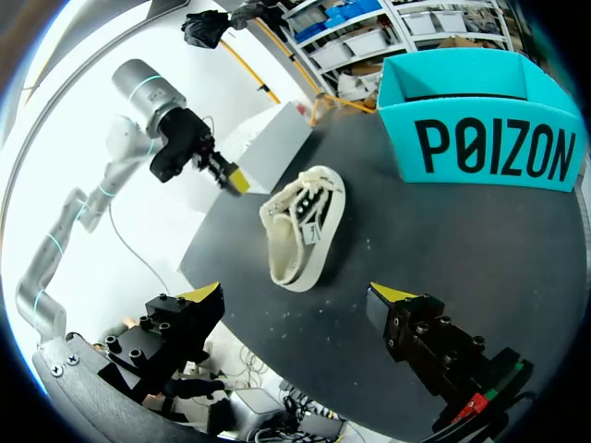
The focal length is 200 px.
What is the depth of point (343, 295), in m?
0.28
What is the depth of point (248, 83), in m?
1.69
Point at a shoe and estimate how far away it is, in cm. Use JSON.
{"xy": [300, 232], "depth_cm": 30.4}
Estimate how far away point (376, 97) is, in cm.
170.2
